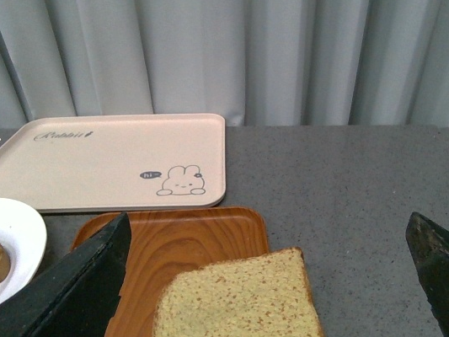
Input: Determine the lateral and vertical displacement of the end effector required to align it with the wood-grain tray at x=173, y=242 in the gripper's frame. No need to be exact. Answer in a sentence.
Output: For the TCP to aim directly at the wood-grain tray at x=173, y=242, the required in-plane correction is 3 inches left and 9 inches down.
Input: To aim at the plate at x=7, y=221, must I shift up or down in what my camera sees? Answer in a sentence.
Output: To line up on the plate at x=7, y=221, the camera view shows the gripper should go down.
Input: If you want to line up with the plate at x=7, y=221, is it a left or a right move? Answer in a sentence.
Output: With the gripper as reference, the plate at x=7, y=221 sits to the left.
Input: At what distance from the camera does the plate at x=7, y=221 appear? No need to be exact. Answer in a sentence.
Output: The estimated depth of the plate at x=7, y=221 from the camera is 16 inches.
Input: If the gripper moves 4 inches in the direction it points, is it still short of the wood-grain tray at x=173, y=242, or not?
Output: yes
